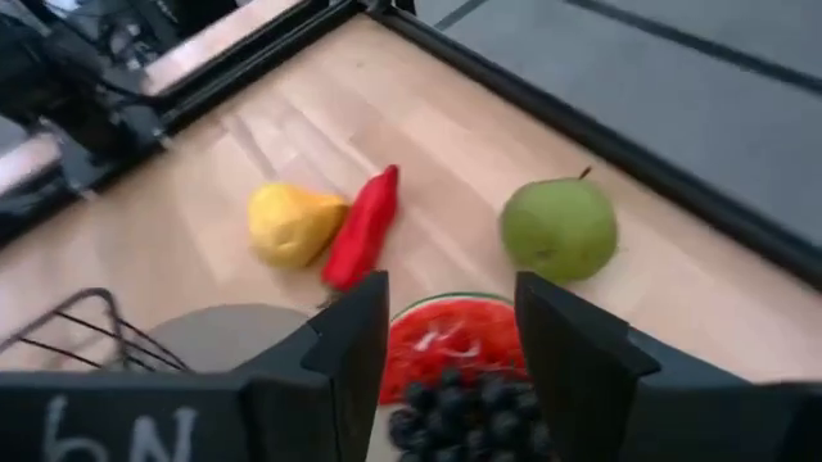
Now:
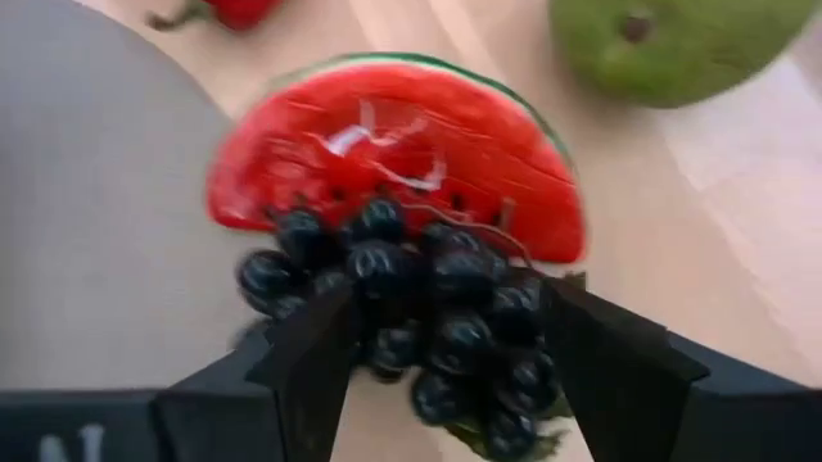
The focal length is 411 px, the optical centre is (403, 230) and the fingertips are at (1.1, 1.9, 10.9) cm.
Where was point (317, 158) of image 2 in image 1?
[413, 354]
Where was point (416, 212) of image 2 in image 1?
[470, 369]
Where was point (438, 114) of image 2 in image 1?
[467, 318]
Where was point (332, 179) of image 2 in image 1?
[423, 363]
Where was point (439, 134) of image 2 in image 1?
[470, 327]
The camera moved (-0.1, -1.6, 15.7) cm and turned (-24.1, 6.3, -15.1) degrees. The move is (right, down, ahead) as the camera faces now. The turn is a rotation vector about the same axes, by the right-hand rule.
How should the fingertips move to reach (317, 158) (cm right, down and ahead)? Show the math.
In image 1: (413, 354)
Lens distortion: small
Without the rotation = (413, 354) rotated by (24.1, -6.3, 15.1) degrees = (359, 172)
Disparity in x = 359 − 317 = 42 px
Pixels from centre = 359 − 403 = -44 px
Depth = (focal length × move right − pixels from centre × move ahead) / disparity = (411 × (-0.1) − (-44) × 15.7) / 42 = (-41.1 − (-690.8)) / 42 = 649.7 / 42 = 15.5 cm
Right of the camera = (x − centre x) × depth / focal length = (317 − 403) × 15.5 / 411 = -3.2 cm
Down from the camera = (y − centre y) × depth / focal length = (158 − 230) × 15.5 / 411 = -2.7 cm
From the fingertips = (right, down, depth) − fingertips = (-3.2, -2.7, 15.5) − (1.1, 1.9, 10.9) = (-4.3, -4.6, 4.6) cm
Between the fingers? no
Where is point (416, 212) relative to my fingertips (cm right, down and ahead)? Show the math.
In image 1: (470, 369)
Lens distortion: small, but the point shifts too little to triangulate reliably
Estimated depth ≈ 15.8 cm
Right of the camera = (x − centre x) × depth / focal length = (416 − 403) × 15.8 / 411 = 0.5 cm
Down from the camera = (y − centre y) × depth / focal length = (212 − 230) × 15.8 / 411 = -0.7 cm
From the fingertips = (right, down, depth) − fingertips = (0.5, -0.7, 15.8) − (1.1, 1.9, 10.9) = (-0.6, -2.6, 4.9) cm
Between the fingers? no
